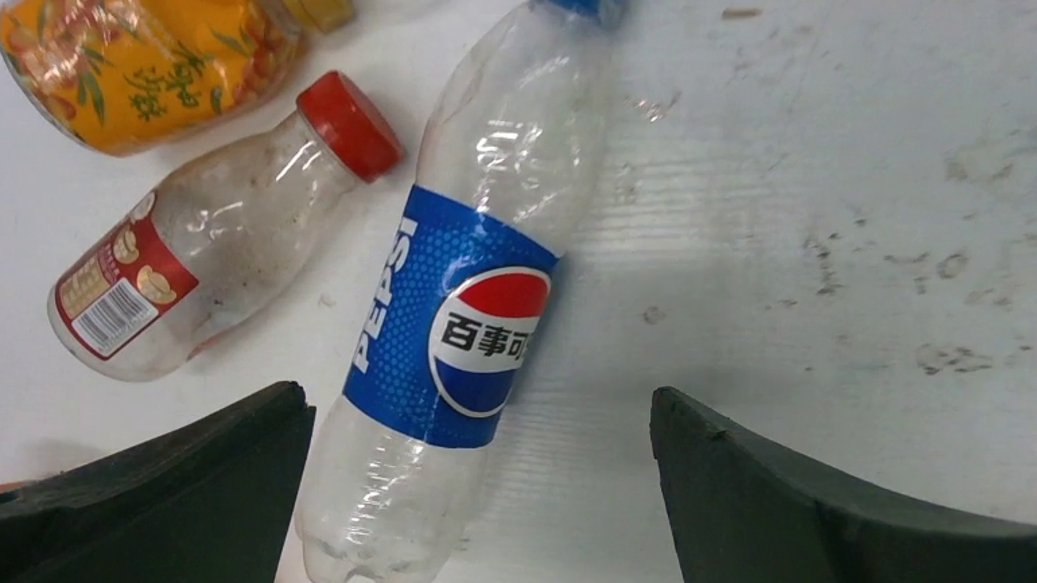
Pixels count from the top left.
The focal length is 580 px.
If the picture were rotated 270 degrees clockwise, would the blue-capped bottle near 497,208 appear below or above the orange bottle near 132,67?
(1) below
(2) above
2
If a vertical line is drawn on the image halfway between the orange bottle near 132,67 and the blue-capped bottle near 497,208, is the orange bottle near 132,67 to its left or right?
(1) right
(2) left
2
